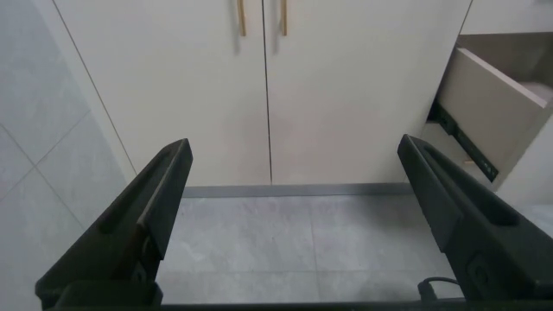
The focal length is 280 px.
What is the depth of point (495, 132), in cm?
52.4
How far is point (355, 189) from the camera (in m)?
1.00
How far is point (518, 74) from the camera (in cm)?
67.5
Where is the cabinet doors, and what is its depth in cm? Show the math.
Position in the image: (346, 78)
Edges: (268, 92), (435, 92)
Size in the image = 435 − 268 = 167 px
Actual size ≈ 41.4 cm
Depth = focal length × actual size ÷ size in the image = 280 × 41.4 ÷ 167 = 69.4 cm
